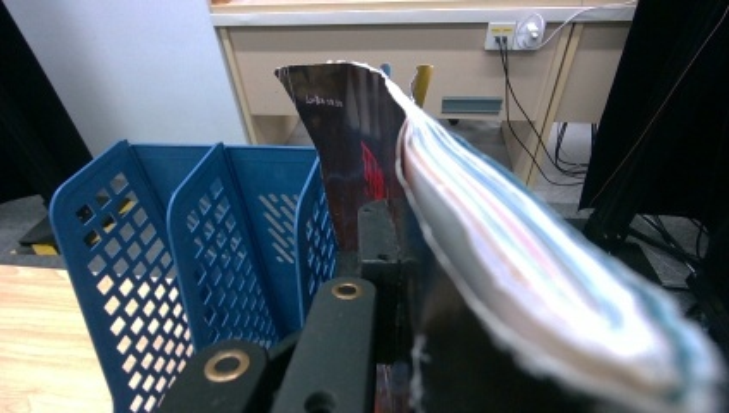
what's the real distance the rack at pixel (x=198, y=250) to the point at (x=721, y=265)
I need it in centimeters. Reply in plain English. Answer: The distance is about 131.7 cm.
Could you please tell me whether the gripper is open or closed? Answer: The gripper is closed on a dark-covered book or magazine.
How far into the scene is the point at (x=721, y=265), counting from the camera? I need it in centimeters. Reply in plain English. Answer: 100.3 cm.
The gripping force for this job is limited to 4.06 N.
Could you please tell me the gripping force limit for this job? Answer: The gripping force limit is 4.06 N.
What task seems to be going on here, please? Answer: The gripper seems to be putting a book or magazine into the blue rack or taking it out.
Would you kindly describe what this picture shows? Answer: A black gripper holds a worn, dark-covered book or magazine with curling pages beside a blue plastic rack with perforated sides, with a desk and cables in the background.
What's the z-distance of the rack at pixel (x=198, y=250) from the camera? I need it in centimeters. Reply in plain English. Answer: Roughly 26.7 cm.
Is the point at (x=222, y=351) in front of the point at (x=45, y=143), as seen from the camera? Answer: yes
